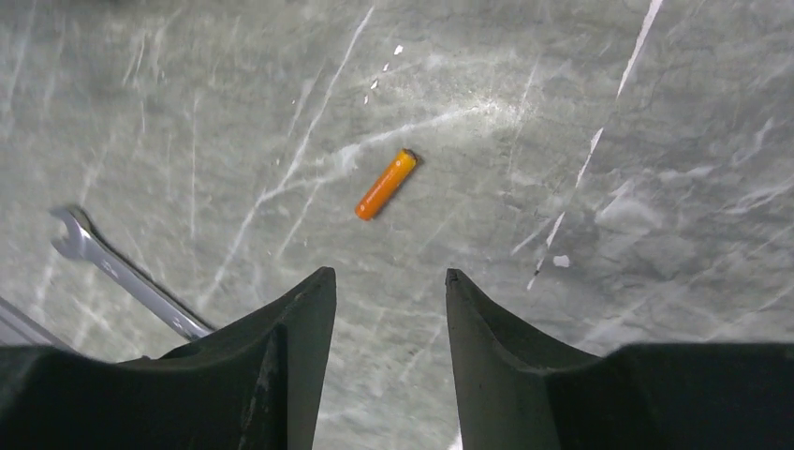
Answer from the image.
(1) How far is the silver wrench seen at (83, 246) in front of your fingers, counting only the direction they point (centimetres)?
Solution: 11 centimetres more.
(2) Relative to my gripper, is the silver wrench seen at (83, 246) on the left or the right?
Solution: For the silver wrench seen at (83, 246), it's left.
